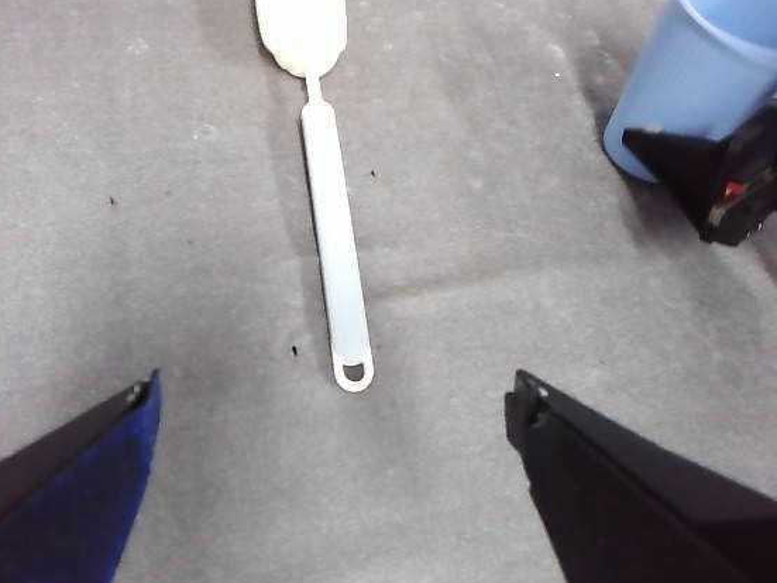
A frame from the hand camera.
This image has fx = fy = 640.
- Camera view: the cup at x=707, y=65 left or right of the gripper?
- Looks like right.
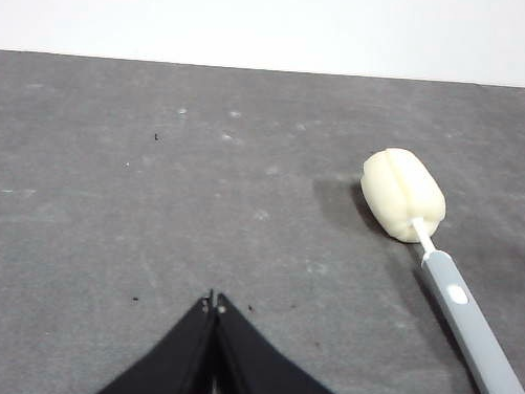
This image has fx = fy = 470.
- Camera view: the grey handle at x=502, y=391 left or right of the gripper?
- Looks like right.
